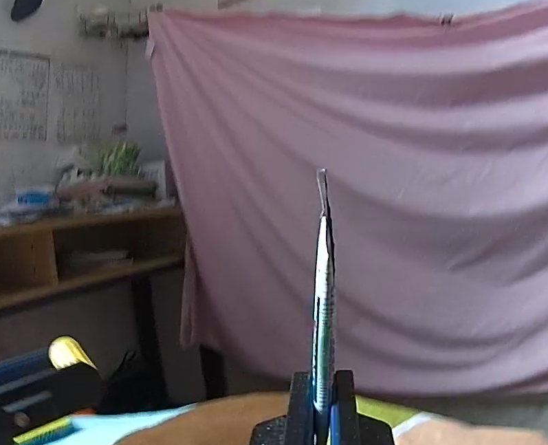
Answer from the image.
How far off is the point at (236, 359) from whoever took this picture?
1.181 m

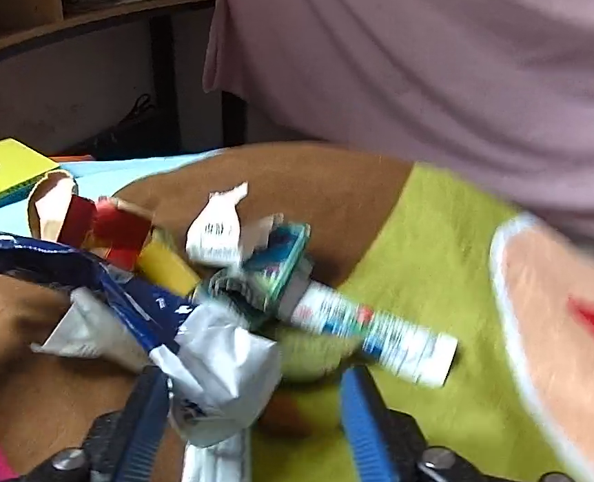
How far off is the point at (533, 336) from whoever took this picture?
0.176 m

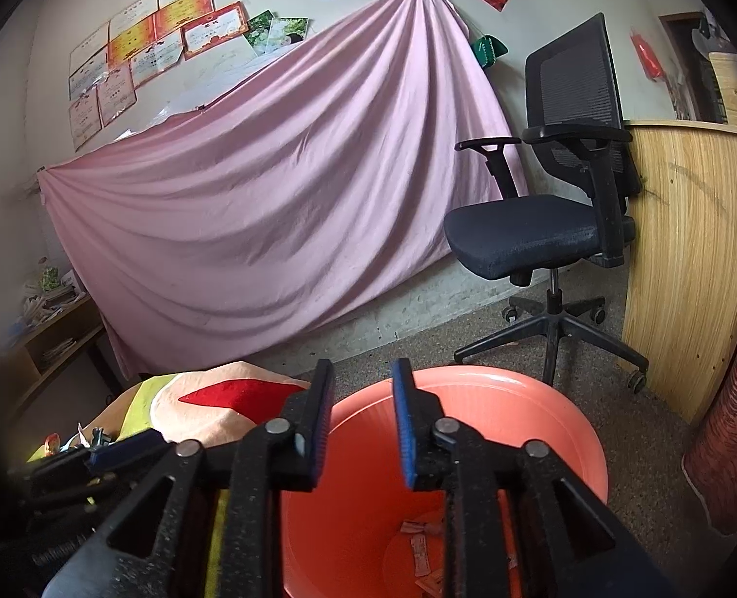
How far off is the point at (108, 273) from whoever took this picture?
0.847 m

